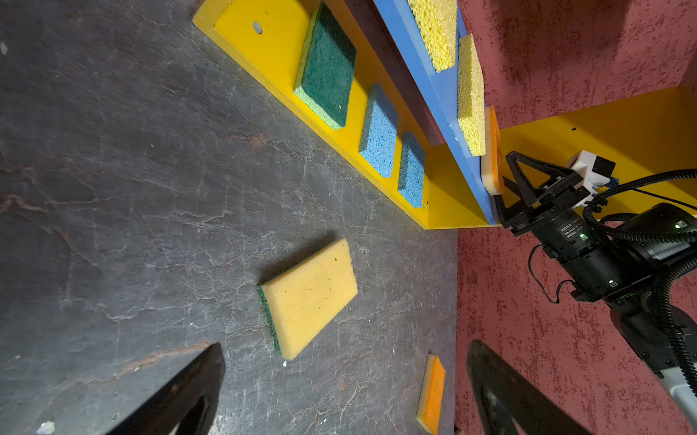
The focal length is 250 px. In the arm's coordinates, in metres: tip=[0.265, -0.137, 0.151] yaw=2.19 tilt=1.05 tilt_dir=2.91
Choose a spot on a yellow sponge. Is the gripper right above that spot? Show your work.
Yellow sponge: at (470, 79)
Going straight down, the gripper lands at: (187, 309)
Gap right in the image ≈ 0.212 m
Gap up in the image ≈ 0.222 m
Image right, in the arm's axes = (cos(yaw), sin(yaw)) = (cos(2.19), sin(2.19)) = (-0.580, 0.814)
Image up, in the arm's axes = (-sin(yaw), cos(yaw)) = (-0.814, -0.580)
Move = gap right × image right + gap up × image up = 0.212 × (-0.580, 0.814) + 0.222 × (-0.814, -0.580) = (-0.304, 0.044) m
Target = tip + move = (0.265, -0.137) + (-0.304, 0.044) = (-0.039, -0.093) m
Length of the move = √((-0.304)² + 0.044²) = 0.307 m
Lined up (within 0.02 m)? 0.307 ≥ 0.02, so no
